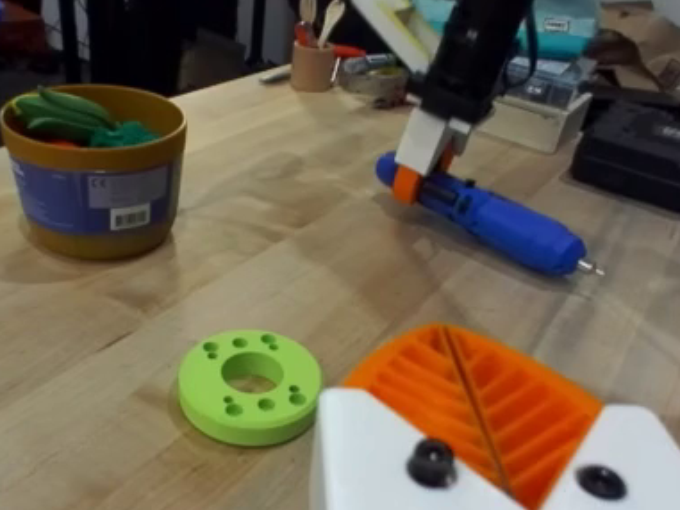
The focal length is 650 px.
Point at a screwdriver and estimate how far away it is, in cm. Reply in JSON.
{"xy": [522, 234], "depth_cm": 51.9}
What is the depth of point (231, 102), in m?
0.787
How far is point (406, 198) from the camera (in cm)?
56.6
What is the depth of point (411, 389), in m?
0.118
